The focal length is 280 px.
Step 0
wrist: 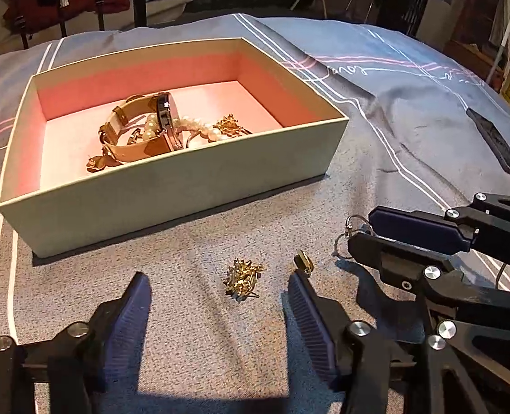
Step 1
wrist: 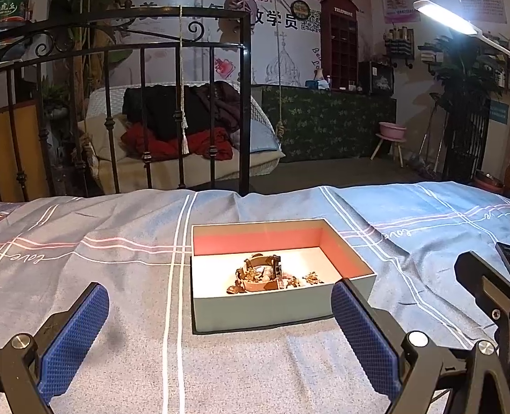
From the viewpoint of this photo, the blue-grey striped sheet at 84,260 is 32.8 centimetres away.
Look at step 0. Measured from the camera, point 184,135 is 20.1 centimetres away.
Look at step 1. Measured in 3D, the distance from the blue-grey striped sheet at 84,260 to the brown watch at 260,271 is 24.1 centimetres.
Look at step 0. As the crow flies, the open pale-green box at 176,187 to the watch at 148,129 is 7.3 centimetres.
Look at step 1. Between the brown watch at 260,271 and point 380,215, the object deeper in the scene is point 380,215.
